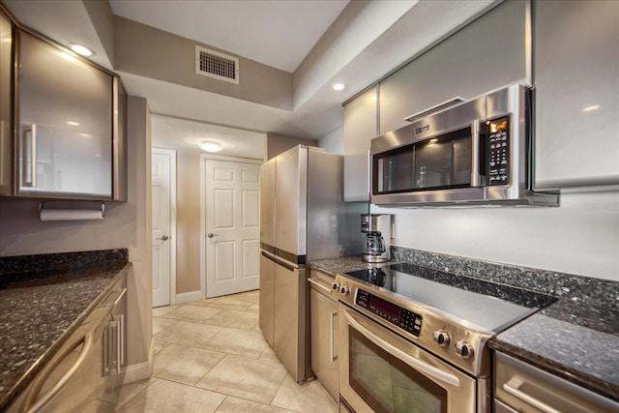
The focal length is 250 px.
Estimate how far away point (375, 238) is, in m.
1.861
